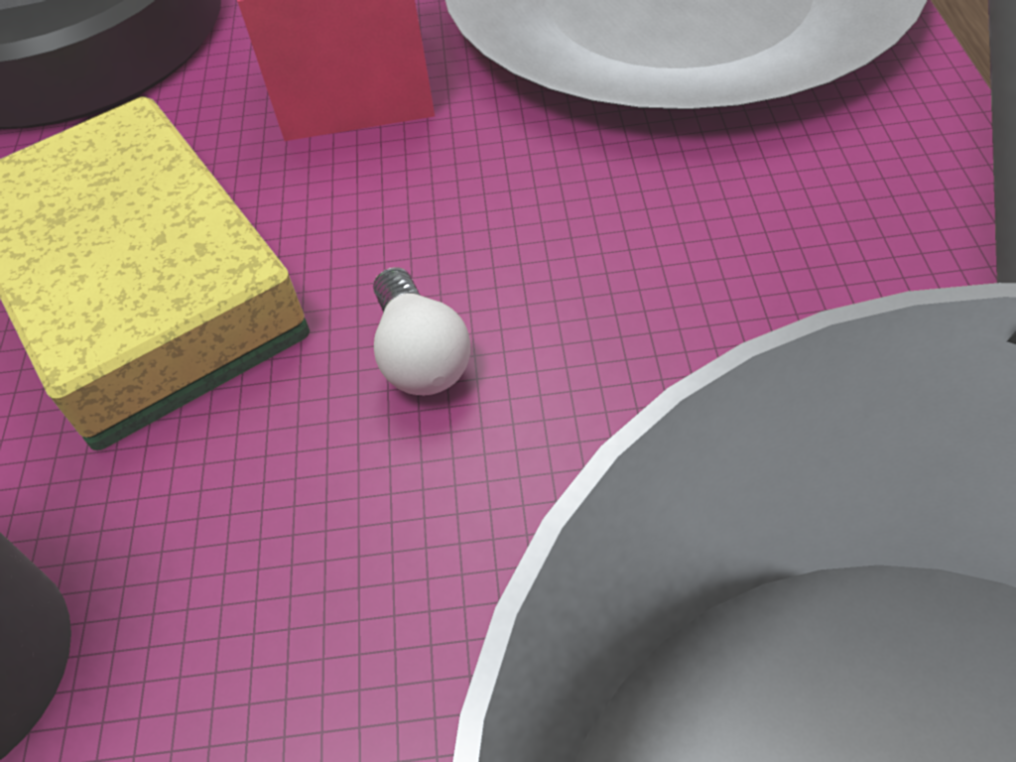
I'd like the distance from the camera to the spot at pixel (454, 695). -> Its depth is about 21.7 cm.
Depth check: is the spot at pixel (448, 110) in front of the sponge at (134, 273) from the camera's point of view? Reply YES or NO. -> NO
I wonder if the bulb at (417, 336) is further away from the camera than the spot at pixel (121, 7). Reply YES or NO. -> NO
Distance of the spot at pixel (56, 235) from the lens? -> Its depth is about 28.1 cm.
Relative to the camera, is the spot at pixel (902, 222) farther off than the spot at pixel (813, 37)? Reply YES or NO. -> NO
